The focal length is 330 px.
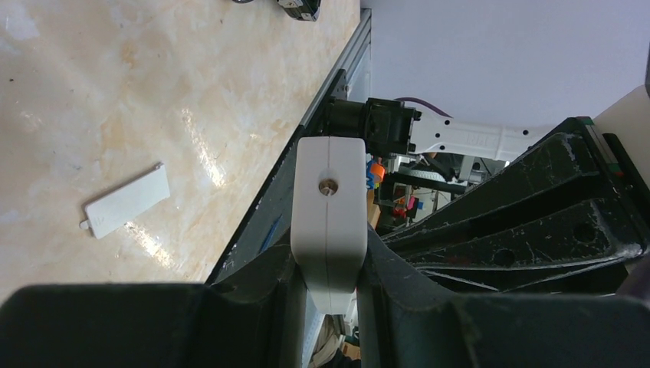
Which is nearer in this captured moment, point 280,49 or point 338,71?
point 280,49

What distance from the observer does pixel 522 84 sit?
2.391ft

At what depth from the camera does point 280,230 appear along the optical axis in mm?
471

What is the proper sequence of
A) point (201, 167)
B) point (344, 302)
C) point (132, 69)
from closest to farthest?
point (344, 302)
point (132, 69)
point (201, 167)

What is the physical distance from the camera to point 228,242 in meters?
0.35

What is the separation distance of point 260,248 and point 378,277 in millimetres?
353

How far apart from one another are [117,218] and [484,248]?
0.21 m

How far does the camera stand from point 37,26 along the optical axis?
0.489 feet

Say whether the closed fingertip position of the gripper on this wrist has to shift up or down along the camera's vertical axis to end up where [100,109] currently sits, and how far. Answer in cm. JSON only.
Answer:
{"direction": "up", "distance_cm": 6.1}

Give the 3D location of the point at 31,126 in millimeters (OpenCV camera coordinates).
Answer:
(-141, -27, 155)

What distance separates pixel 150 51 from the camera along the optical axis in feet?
0.68

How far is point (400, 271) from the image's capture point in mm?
99

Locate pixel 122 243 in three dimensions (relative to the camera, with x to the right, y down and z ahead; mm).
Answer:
(-138, 39, 218)

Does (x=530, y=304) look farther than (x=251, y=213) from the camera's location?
No

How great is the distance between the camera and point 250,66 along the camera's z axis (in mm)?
320

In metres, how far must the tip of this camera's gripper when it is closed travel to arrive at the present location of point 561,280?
0.12

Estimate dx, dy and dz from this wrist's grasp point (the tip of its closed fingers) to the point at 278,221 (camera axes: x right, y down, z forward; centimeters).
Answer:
(-7.1, 3.3, 30.7)

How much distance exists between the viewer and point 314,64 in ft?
1.57

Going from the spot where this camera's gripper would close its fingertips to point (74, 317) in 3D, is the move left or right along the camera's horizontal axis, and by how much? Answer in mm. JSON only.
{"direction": "left", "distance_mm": 24}

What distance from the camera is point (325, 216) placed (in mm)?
90

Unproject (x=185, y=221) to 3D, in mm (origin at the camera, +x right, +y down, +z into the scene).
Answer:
(-121, 31, 276)

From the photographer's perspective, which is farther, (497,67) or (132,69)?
(497,67)

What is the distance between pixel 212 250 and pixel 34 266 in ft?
0.53

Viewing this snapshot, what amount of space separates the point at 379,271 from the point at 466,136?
1.346 feet

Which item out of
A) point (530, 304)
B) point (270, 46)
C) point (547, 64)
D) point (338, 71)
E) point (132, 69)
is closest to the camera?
point (530, 304)

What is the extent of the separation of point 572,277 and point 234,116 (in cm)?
28.1

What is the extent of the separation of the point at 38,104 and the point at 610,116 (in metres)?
0.26
